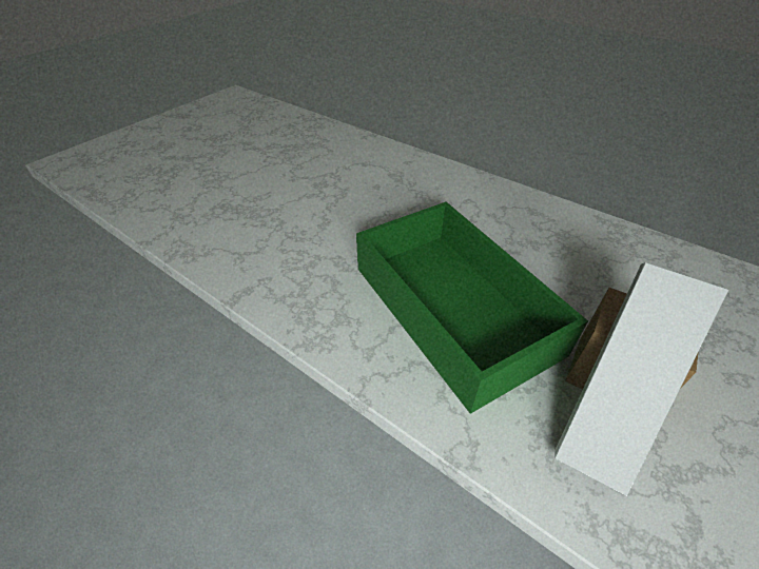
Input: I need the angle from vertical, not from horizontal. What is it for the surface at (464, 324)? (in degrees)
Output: 90 deg.
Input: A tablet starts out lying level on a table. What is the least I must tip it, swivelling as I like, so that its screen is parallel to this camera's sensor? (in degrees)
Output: 44 deg.
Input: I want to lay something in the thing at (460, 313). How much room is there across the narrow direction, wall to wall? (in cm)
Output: 14 centimeters.
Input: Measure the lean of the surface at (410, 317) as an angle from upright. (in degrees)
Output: 0 deg.
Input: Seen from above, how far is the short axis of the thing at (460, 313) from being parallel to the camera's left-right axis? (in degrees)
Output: 29 deg.
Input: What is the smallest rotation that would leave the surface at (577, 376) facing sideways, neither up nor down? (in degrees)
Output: 0 deg.
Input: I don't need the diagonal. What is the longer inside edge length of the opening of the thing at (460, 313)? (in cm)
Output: 25 centimeters.
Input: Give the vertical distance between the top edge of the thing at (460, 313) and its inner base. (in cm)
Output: 6 centimeters.
